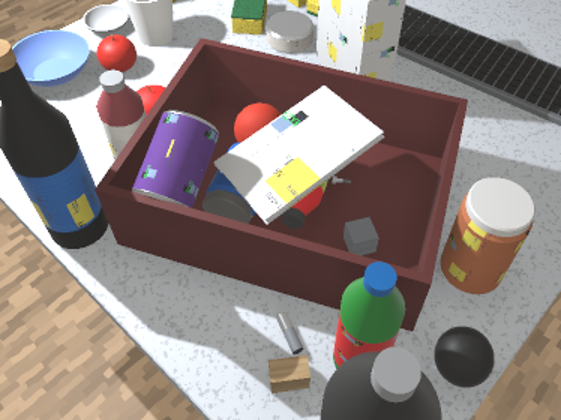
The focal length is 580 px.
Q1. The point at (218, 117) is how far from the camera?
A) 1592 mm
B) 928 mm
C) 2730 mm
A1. B

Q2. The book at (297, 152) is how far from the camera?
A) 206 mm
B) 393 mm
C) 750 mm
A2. C

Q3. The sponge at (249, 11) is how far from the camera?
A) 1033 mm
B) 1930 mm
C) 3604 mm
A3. A

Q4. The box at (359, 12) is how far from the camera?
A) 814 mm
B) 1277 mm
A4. A

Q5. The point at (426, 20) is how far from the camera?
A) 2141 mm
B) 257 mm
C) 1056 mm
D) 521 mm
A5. C

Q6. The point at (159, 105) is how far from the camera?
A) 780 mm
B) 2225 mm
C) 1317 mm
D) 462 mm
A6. A

